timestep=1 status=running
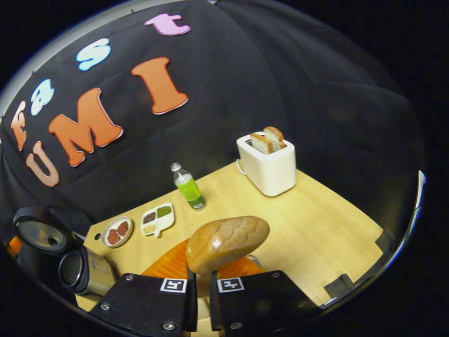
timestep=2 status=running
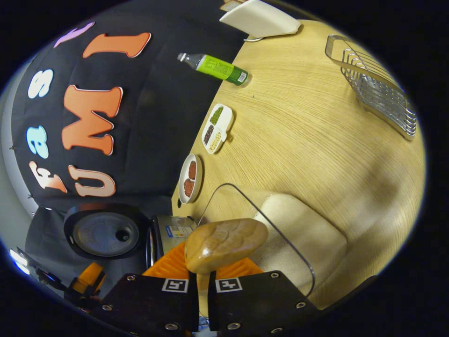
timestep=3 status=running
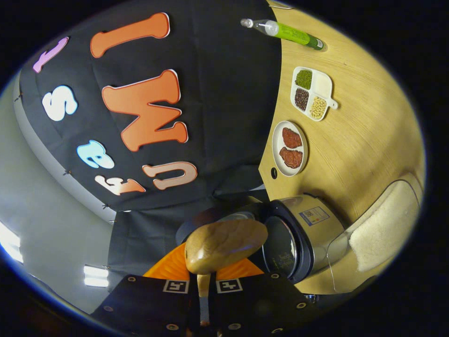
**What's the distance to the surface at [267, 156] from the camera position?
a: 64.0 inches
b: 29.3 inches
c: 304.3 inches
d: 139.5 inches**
b

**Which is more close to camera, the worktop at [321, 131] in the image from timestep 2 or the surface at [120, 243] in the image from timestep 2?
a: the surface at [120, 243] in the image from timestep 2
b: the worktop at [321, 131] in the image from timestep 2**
b

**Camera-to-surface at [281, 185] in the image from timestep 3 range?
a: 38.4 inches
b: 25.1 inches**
b

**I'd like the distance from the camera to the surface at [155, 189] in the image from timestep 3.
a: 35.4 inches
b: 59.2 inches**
a

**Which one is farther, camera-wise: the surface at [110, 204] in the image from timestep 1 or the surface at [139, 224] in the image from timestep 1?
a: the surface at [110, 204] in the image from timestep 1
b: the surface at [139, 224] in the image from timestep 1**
a

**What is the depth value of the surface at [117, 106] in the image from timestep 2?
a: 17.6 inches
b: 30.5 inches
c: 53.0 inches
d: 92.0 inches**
a

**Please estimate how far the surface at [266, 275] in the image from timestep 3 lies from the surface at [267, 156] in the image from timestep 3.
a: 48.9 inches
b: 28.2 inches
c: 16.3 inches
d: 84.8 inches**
b

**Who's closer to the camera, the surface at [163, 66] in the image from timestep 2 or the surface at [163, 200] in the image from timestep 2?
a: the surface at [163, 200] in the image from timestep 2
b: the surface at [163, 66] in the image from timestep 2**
b

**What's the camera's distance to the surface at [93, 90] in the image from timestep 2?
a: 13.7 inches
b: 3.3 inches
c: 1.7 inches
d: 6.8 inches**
a

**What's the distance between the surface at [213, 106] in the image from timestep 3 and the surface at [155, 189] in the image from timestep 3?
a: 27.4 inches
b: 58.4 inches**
a

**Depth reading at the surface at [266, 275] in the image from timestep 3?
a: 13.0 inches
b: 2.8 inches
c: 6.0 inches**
b

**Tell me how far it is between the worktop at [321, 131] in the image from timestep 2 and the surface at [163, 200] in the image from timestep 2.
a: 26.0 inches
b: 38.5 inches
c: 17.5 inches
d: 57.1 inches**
b

